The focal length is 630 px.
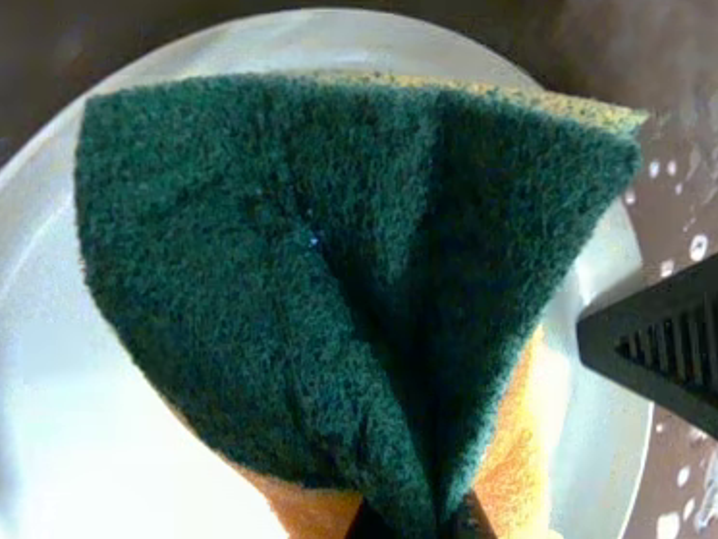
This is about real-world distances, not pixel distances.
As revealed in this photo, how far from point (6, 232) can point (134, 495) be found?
0.193 feet

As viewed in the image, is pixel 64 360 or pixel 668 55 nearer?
pixel 64 360

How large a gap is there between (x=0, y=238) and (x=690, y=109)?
217 mm

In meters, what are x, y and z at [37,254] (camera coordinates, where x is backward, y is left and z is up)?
(-0.122, 0.059, 0.003)

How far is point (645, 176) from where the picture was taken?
20.9cm

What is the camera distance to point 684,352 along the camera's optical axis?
15.9cm

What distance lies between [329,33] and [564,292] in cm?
10.2

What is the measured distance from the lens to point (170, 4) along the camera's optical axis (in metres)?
0.135

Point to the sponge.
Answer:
[329,283]

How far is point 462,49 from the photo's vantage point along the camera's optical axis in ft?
0.539

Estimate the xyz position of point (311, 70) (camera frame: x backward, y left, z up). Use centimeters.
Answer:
(-14.5, 1.0, 4.4)

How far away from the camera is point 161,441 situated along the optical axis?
13.8cm

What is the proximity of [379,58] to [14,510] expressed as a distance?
12.3 cm

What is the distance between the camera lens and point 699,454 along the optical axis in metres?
0.233

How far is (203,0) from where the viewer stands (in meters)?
0.138

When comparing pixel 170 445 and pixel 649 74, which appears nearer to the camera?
pixel 170 445

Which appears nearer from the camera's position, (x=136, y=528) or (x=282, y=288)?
(x=282, y=288)

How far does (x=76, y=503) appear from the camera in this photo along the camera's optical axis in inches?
5.15
